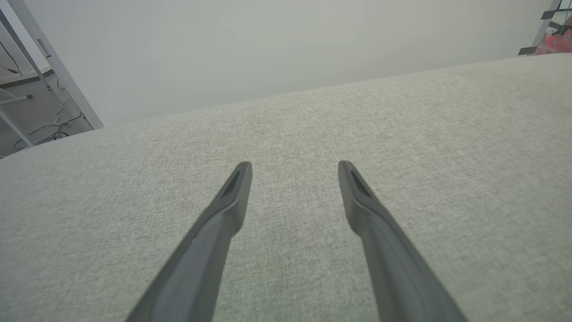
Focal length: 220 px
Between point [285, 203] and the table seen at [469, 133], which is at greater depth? table seen at [469, 133]
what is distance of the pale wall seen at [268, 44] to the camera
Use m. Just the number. 0.471
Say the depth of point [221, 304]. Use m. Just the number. 0.100
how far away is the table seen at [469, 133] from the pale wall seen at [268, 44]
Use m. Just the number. 0.415
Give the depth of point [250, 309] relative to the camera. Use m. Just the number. 0.097
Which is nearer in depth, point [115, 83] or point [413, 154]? point [413, 154]
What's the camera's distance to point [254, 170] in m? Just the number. 0.168
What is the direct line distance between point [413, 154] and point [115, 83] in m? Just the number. 0.591
